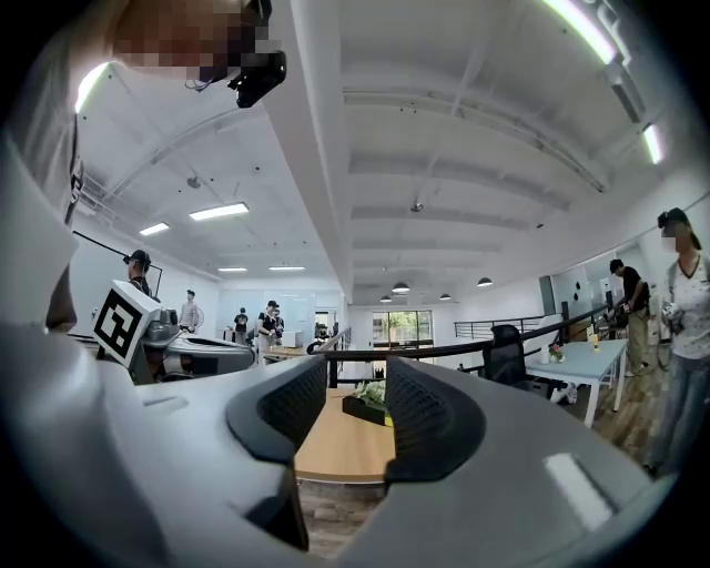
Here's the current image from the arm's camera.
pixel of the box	<366, 407>
